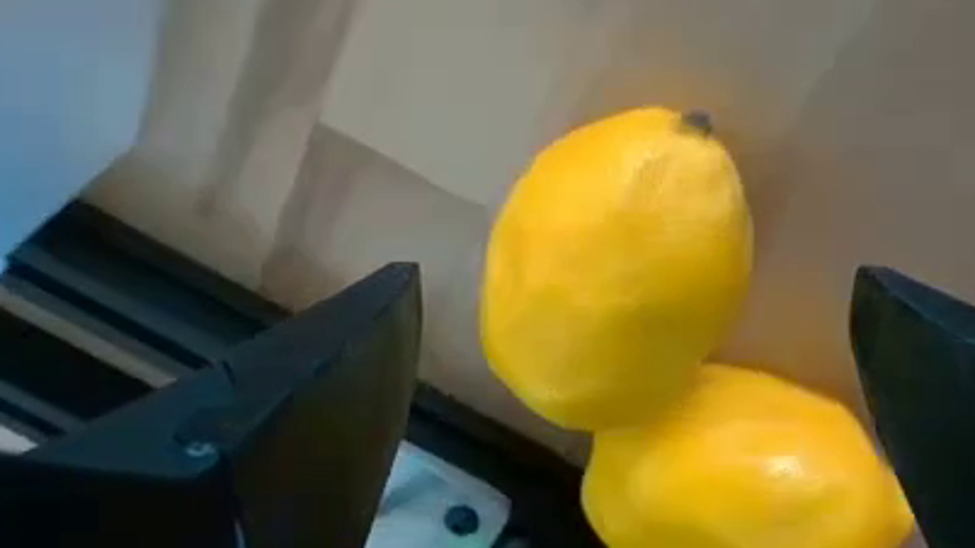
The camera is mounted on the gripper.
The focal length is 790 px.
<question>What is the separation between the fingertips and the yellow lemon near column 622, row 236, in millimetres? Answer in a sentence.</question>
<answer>I'd put it at 31mm.</answer>
